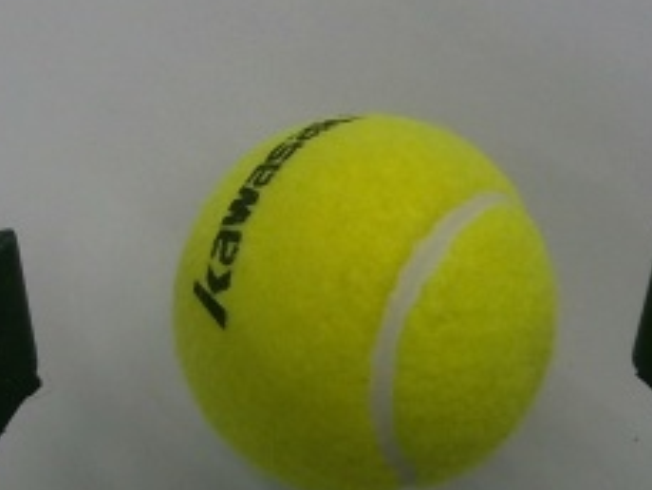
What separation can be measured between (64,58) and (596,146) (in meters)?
0.14

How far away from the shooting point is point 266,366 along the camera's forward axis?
0.09m

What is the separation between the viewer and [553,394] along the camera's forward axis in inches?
5.70

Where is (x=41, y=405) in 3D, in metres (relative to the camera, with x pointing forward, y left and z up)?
(0.143, 0.068, -0.039)

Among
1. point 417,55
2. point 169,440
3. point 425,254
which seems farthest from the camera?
point 417,55

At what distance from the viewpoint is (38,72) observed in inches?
6.39

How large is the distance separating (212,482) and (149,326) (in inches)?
1.56

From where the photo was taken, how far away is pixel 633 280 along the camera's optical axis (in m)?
0.15

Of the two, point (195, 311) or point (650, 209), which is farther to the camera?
point (650, 209)

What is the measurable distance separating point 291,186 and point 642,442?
105mm

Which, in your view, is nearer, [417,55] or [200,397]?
[200,397]

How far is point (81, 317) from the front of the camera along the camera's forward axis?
0.15 m

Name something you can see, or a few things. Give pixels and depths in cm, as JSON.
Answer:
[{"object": "ball", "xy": [365, 306], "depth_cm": 8.5}]

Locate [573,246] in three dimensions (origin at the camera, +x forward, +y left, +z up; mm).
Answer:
(153, -59, 0)

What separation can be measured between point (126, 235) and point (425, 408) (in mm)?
94

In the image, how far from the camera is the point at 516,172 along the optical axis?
157mm

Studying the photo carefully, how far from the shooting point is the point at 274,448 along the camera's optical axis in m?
0.10

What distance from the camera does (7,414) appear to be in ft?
0.27
